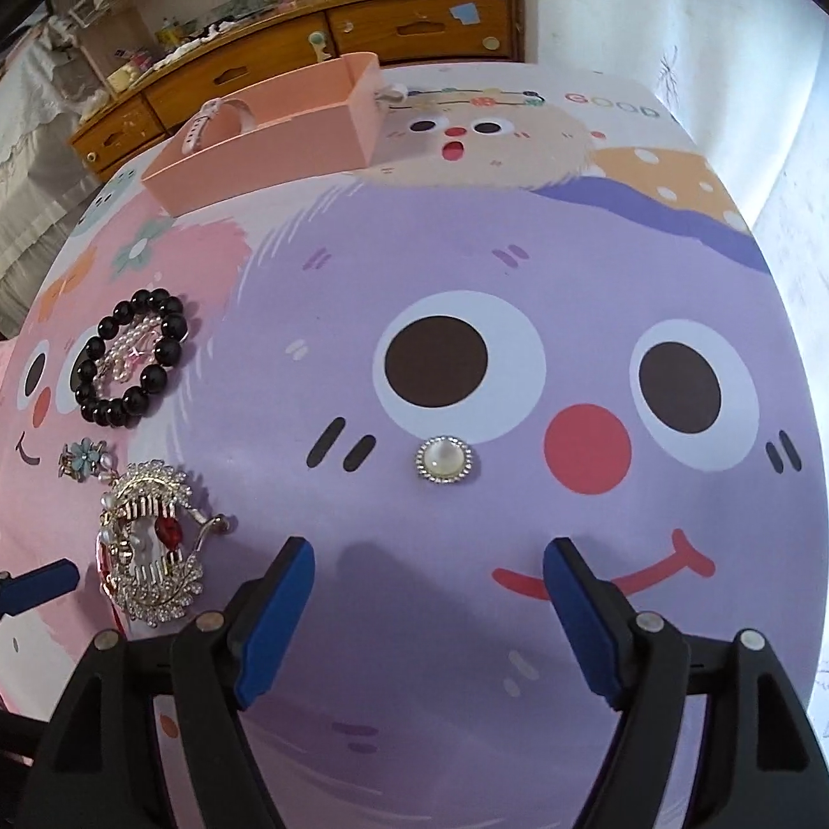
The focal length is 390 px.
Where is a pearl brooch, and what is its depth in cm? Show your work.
Pixel: (444, 460)
Edge pixels: (415, 460), (472, 460)
Span in the image = 472 - 415 = 57 px
True span ≈ 2.0 cm
Distance = focal length · true span / span in the image = 390 · 2.0 / 57 = 13.7 cm
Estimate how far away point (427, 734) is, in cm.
11.0
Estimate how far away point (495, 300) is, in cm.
15.5
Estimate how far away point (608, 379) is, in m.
0.139
